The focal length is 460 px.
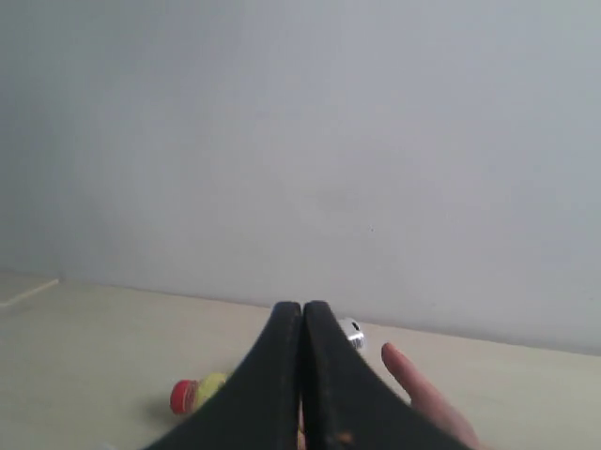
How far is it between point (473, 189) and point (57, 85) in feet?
2.534

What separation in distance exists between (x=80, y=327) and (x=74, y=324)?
0.022m

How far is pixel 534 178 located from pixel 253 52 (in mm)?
451

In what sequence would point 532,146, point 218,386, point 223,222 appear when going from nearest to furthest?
point 218,386, point 532,146, point 223,222

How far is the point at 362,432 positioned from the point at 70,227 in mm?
1071

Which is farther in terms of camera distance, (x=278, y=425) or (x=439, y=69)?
(x=439, y=69)

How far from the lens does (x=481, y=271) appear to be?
2.313ft

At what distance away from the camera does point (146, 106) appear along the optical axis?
832 millimetres

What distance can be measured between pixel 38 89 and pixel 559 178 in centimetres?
92.2

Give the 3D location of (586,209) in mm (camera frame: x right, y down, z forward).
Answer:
(385, 3, 625)

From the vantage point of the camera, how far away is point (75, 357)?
0.753 metres

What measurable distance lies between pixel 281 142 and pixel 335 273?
243 millimetres

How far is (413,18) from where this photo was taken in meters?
0.627

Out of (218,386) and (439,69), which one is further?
(439,69)

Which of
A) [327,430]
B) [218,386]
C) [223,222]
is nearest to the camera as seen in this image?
[327,430]

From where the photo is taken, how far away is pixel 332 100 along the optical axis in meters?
0.704

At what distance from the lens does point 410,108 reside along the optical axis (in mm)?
666

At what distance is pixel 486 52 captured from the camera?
0.609 m

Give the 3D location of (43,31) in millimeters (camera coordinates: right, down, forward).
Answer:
(-469, -324, 860)

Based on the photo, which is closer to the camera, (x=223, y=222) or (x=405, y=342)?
(x=405, y=342)

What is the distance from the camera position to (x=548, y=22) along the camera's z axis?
22.62 inches

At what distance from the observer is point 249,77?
2.433 feet

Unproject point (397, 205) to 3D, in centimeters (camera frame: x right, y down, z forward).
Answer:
(15.4, -0.2, 72.0)
